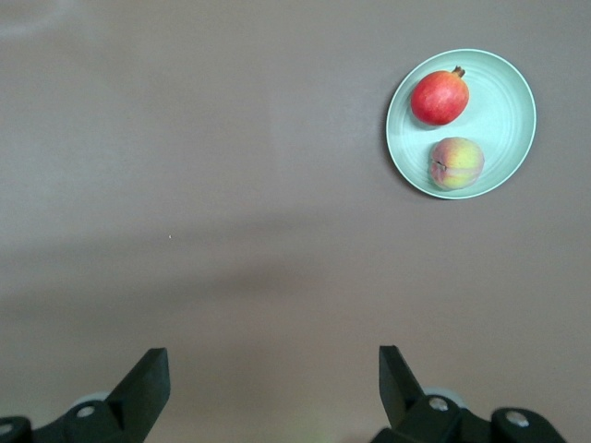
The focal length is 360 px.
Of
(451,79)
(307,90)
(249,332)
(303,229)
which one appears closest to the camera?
(451,79)

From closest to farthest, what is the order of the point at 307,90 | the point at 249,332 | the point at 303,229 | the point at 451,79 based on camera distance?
1. the point at 451,79
2. the point at 307,90
3. the point at 303,229
4. the point at 249,332

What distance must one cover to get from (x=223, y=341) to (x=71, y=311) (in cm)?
29.8

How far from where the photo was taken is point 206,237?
2.079 ft

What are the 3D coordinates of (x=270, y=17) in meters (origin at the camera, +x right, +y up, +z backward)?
(-0.044, 0.325, -0.562)

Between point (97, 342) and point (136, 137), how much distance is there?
0.402 meters

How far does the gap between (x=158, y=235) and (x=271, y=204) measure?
213mm

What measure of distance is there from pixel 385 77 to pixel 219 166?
309 millimetres

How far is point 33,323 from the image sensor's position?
0.688 meters

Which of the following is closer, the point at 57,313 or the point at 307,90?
the point at 307,90

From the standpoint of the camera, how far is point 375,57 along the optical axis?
56.2cm

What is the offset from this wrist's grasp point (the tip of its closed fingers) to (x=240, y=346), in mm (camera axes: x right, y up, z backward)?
(-96, -171, -502)

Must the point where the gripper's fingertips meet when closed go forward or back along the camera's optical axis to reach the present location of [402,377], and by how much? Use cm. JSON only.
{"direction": "back", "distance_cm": 4.3}

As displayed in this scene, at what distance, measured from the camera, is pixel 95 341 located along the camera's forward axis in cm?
68.7

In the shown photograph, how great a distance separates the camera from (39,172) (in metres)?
0.634

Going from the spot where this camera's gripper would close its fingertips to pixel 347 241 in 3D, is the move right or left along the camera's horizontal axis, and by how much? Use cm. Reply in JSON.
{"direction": "right", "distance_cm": 9.7}

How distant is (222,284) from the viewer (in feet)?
2.122

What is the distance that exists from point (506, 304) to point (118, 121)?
0.739 metres

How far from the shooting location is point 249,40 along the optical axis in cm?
57.0

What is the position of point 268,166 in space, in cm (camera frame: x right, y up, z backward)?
(-5.0, 9.5, -60.4)

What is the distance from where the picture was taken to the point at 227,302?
652mm

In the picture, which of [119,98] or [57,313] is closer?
[119,98]

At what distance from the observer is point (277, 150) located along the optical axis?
598 millimetres

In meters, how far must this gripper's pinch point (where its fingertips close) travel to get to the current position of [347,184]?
0.463

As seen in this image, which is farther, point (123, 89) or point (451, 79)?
point (123, 89)

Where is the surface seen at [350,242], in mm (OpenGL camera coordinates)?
(91, -33, -616)

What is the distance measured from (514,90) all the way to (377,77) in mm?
212
